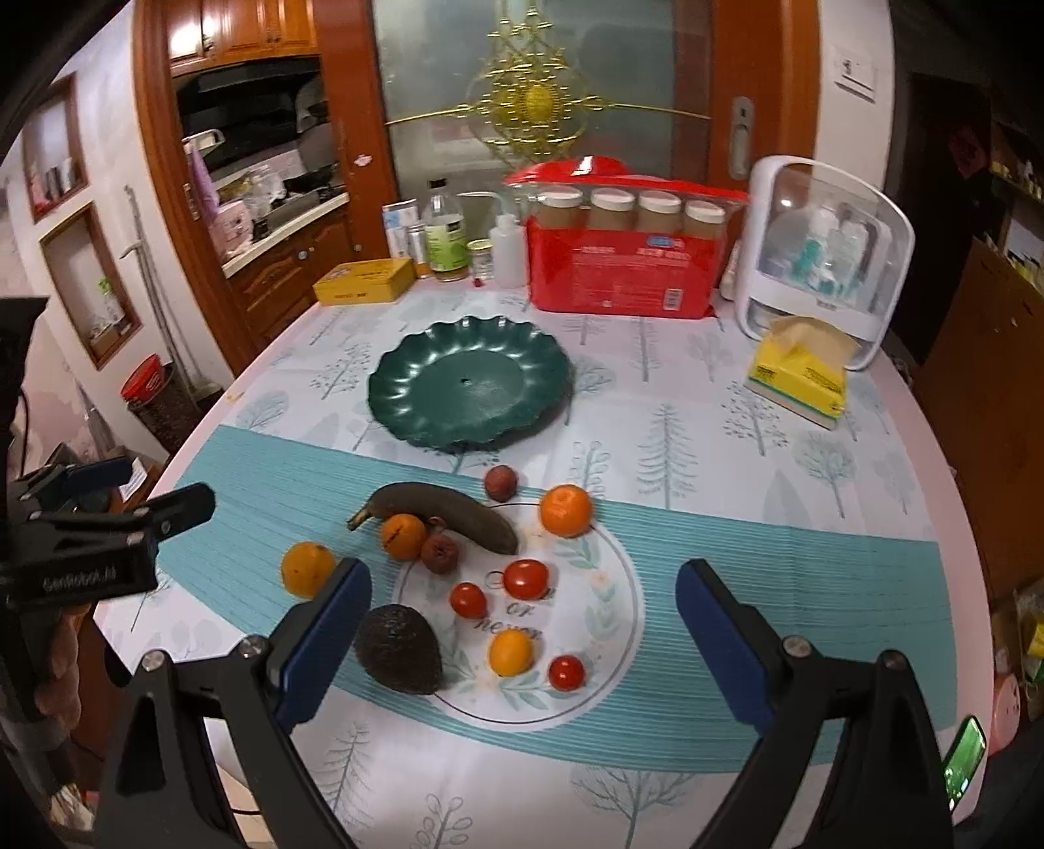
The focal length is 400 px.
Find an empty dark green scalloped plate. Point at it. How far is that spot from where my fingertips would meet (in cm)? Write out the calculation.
Where the fingertips would meet: at (526, 559), depth ≈ 12.9 cm
Empty dark green scalloped plate: at (470, 389), depth ≈ 45.9 cm
Forward = object depth - fingertip depth = 45.9 - 12.9 = 33.0 cm
Right of the fingertips ≈ -6.2 cm
Down from the fingertips ≈ -10.6 cm
Total distance = sqrt(forward^2 + right^2 + down^2) = sqrt(33.0^2 + (-6.2)^2 + (-10.6)^2) = 35.2 cm
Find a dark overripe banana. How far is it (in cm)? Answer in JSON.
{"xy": [438, 510], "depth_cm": 32.8}
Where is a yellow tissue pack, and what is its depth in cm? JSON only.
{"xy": [800, 379], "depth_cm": 38.7}
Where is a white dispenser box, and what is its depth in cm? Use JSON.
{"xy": [826, 262], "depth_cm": 42.2}
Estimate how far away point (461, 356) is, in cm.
50.3
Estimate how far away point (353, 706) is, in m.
0.241
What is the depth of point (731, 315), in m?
0.568
